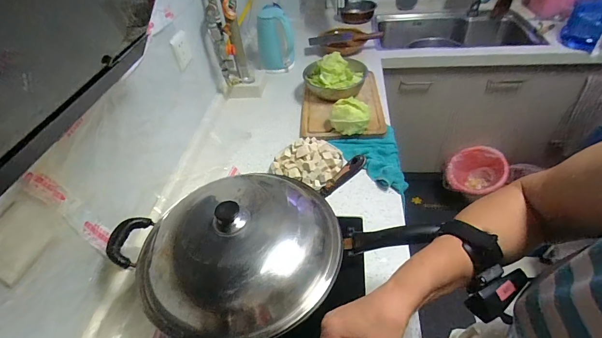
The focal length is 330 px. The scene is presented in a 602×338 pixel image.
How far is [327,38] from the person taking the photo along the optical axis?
1.387 m

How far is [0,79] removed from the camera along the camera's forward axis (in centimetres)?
61.1

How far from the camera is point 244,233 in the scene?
0.514 meters

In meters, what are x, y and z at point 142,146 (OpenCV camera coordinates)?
(-0.369, -0.053, 0.756)

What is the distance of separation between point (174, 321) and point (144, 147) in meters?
0.435

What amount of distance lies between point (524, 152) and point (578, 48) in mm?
506

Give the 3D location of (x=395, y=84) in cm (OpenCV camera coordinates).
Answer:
(41.0, -36.6, 140.4)

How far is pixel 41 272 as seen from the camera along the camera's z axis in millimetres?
500

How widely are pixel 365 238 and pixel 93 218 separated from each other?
0.496 metres

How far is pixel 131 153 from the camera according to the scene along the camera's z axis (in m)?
0.712

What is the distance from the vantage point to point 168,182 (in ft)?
2.720

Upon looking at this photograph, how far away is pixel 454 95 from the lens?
1447mm

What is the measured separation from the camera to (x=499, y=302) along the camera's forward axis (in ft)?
1.138

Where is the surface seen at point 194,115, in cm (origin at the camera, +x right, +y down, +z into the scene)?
(-31.0, -15.8, 95.2)

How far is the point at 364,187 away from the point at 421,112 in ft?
2.763

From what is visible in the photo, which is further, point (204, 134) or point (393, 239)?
point (204, 134)

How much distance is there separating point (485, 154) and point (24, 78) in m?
1.724

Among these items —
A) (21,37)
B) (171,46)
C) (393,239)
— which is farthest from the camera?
(171,46)

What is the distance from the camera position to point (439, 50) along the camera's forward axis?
1.343 meters

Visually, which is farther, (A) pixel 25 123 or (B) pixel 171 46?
(B) pixel 171 46

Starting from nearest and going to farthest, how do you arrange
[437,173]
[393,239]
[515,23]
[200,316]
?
[200,316] < [393,239] < [515,23] < [437,173]

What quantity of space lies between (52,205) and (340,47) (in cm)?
120.8

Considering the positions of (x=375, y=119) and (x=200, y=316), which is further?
(x=375, y=119)
